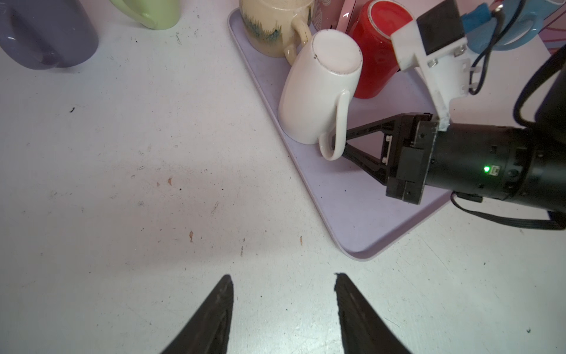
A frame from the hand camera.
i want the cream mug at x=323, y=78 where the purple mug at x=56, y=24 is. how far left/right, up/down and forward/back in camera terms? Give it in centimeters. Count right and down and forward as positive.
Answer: [-27.4, -6.0, +1.7]
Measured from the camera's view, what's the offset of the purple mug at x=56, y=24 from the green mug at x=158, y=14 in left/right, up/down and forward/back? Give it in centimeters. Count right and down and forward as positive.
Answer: [-7.0, +5.2, -5.5]
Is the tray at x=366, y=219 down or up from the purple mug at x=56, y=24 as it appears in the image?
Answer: down
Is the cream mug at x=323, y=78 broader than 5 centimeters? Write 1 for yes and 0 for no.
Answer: 1
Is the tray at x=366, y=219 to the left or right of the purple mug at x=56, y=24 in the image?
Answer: right
